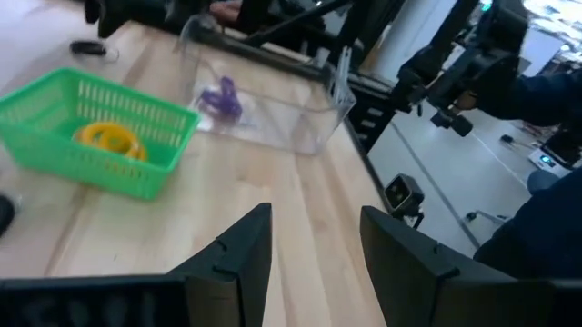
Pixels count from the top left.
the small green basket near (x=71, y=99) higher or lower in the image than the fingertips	higher
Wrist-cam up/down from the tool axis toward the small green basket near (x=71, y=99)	up
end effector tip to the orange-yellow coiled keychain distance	300 mm
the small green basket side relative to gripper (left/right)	left
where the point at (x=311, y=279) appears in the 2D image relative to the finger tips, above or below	below
